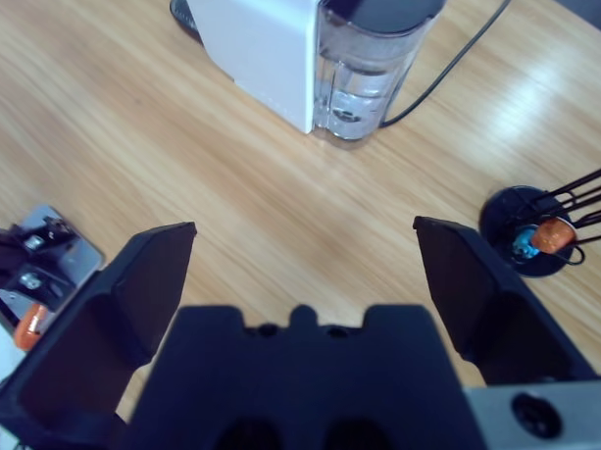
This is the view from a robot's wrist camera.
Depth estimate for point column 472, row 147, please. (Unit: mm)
About 371 mm
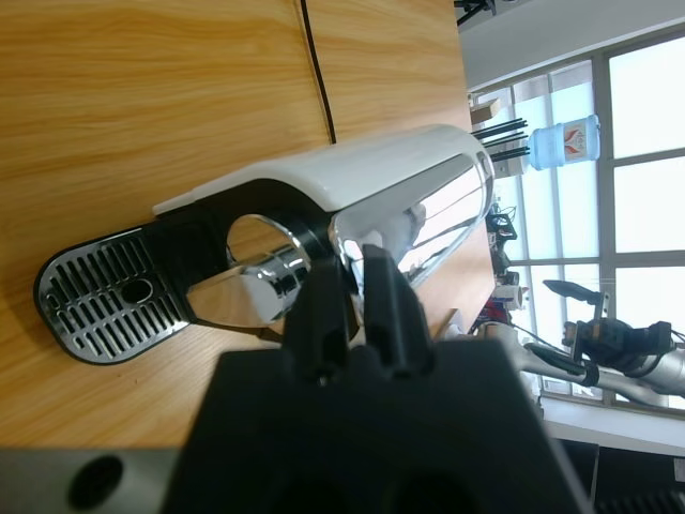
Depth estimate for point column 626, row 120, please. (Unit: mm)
About 2040 mm
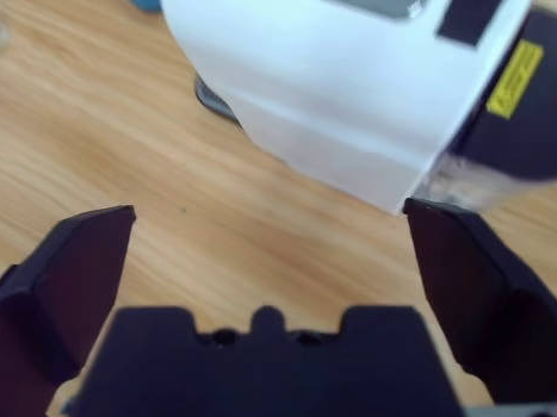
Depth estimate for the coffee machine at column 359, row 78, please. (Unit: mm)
About 188 mm
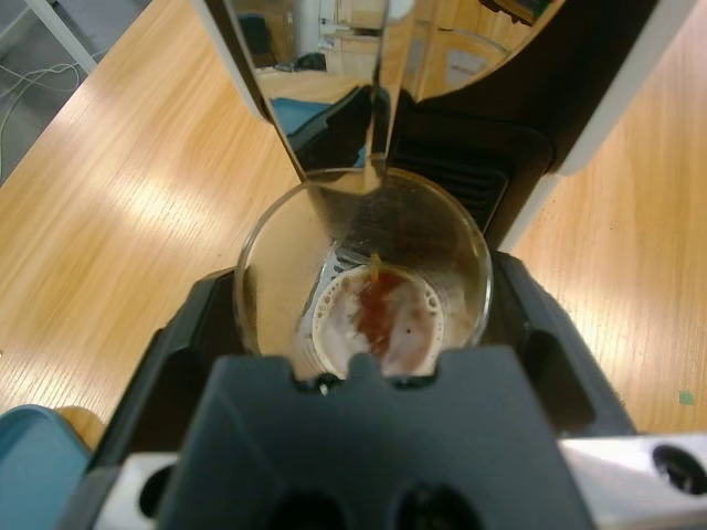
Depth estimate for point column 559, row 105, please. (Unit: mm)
About 71 mm
